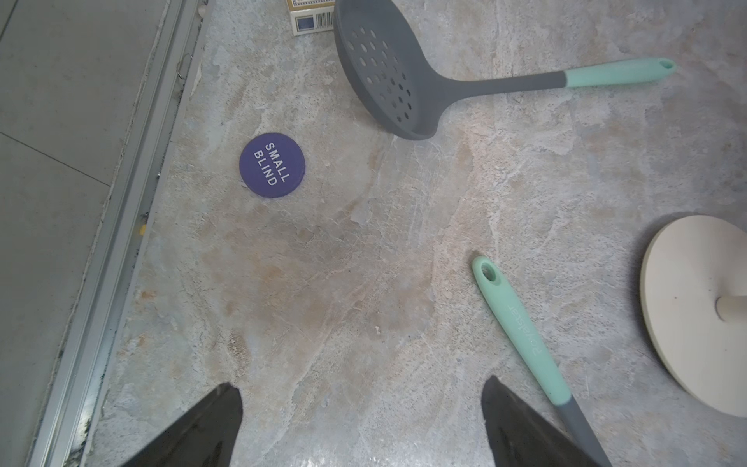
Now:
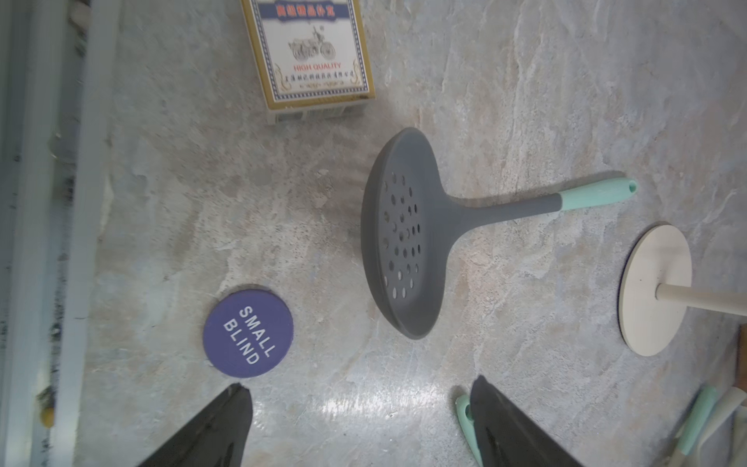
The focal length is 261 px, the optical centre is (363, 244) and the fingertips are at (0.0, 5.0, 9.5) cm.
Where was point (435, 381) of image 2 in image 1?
[444, 240]
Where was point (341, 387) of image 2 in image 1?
[346, 225]
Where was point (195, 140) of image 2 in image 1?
[249, 46]
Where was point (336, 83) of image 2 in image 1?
out of view
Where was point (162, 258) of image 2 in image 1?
[222, 111]
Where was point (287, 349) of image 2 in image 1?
[299, 182]
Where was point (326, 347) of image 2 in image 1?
[332, 187]
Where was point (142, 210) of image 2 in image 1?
[215, 83]
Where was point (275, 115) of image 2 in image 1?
[295, 19]
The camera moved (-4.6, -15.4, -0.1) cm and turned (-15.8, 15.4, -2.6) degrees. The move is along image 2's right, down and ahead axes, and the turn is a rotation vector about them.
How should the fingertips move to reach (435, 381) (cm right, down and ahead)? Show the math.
Match in image 1: (444, 240)
Lens distortion: small
Without the rotation = (444, 240) rotated by (15.8, -15.4, 2.6) degrees = (374, 169)
Shift in y = 169 - 381 = -212 px
Pixels from centre = 169 - 244 = -75 px
Depth = (focal length * move down - pixels from centre * move ahead) / shift = (261 * (-15.4) - (-75) * (-0.1)) / (-212) = (-4019.4 - 7.5) / (-212) = -4026.9 / (-212) = 19.0 cm
Right of the camera: about 5.3 cm
Down from the camera: about 9.3 cm
From the fingertips = (right, down, depth) - fingertips = (5.3, 9.3, 19.0) - (0.0, 5.0, 9.5) = (5.3, 4.3, 9.5) cm
Between the fingers? no
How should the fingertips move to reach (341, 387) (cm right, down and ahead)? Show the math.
Match in image 1: (346, 225)
Lens distortion: small
Without the rotation = (346, 225) rotated by (15.8, -15.4, 2.6) degrees = (271, 143)
Shift in y = 143 - 387 = -244 px
Pixels from centre = 143 - 244 = -101 px
Depth = (focal length * move down - pixels from centre * move ahead) / shift = (261 * (-15.4) - (-101) * (-0.1)) / (-244) = (-4019.4 - 10.1) / (-244) = -4029.5 / (-244) = 16.5 cm
Right of the camera: about -1.3 cm
Down from the camera: about 8.4 cm
From the fingertips = (right, down, depth) - fingertips = (-1.3, 8.4, 16.5) - (0.0, 5.0, 9.5) = (-1.3, 3.4, 7.0) cm
Between the fingers? no
